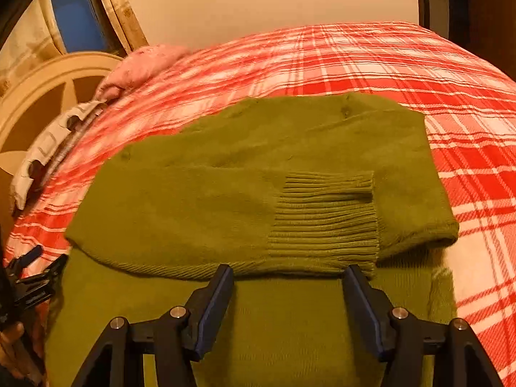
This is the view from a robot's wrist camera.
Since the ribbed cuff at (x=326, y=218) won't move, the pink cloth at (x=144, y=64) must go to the right in the image to meet it.
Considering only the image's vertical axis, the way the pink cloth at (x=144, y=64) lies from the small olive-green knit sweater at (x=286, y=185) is up.
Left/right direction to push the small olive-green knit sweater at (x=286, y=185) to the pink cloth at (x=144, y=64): left.
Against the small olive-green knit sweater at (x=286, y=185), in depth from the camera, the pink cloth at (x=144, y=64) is farther.
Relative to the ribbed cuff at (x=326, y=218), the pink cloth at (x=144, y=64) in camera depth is farther.
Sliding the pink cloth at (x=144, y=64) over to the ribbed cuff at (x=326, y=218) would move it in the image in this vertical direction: down.
